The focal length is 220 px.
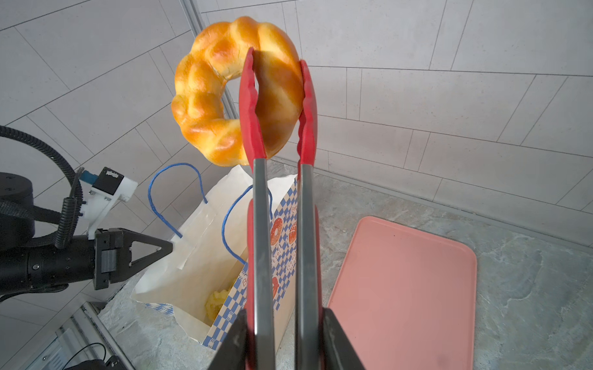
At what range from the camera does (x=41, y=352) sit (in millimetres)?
522

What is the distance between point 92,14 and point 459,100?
2.716 ft

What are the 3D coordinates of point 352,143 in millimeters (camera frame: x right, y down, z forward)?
(167, -115, 687)

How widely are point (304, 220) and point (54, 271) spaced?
0.337 meters

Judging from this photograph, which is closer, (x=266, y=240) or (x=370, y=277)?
(x=266, y=240)

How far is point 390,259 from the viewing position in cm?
54.7

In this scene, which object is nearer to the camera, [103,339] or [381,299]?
[381,299]

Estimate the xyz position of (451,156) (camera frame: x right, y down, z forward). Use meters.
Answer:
(0.376, -0.062, 0.559)

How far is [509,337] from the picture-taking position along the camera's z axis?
16.65 inches

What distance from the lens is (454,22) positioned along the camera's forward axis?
41.2 cm

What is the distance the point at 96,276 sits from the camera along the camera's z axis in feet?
0.825

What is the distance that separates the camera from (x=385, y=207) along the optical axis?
0.655m

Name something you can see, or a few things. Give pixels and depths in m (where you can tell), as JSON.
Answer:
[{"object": "flat pink tray", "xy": [406, 290], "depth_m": 0.496}, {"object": "glossy ring doughnut", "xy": [200, 89]}]

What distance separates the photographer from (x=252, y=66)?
0.121 metres

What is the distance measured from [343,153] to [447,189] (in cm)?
30.1

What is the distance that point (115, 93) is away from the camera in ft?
1.849

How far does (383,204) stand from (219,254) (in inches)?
18.69
